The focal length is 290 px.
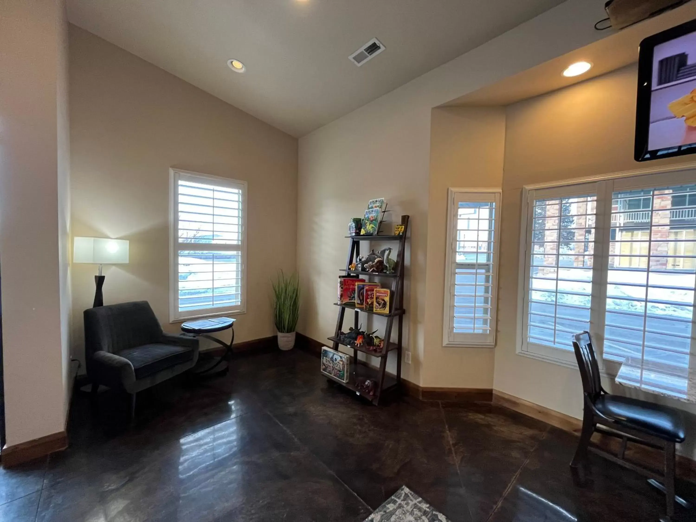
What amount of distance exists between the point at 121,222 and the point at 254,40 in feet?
7.49

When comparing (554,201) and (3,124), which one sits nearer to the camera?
(3,124)

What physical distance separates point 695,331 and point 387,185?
2533 millimetres

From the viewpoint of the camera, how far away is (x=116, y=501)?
63.9 inches

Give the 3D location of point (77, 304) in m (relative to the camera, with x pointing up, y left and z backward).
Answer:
(-0.43, 2.73, -2.89)

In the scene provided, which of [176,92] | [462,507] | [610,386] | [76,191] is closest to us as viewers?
[462,507]

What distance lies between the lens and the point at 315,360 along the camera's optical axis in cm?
381

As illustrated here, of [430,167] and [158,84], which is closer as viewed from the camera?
[430,167]

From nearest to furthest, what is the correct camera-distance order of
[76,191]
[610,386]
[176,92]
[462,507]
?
1. [462,507]
2. [610,386]
3. [76,191]
4. [176,92]

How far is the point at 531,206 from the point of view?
2.49m

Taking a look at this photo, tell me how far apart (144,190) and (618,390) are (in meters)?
4.74

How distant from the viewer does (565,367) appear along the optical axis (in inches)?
92.8

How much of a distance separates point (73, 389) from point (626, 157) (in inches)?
199

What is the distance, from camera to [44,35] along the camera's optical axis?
188 cm

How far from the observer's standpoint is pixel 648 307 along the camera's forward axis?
6.39 ft

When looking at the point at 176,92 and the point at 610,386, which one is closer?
the point at 610,386

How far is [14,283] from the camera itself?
184 centimetres

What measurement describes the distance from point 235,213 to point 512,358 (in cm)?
361

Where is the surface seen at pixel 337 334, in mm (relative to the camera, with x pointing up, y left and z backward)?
(-832, 121, -3217)

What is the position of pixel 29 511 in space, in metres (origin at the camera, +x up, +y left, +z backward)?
(-1.36, 1.73, -1.55)

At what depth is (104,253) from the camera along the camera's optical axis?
265 centimetres

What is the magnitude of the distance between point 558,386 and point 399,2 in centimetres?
324

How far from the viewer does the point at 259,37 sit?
2.56 metres
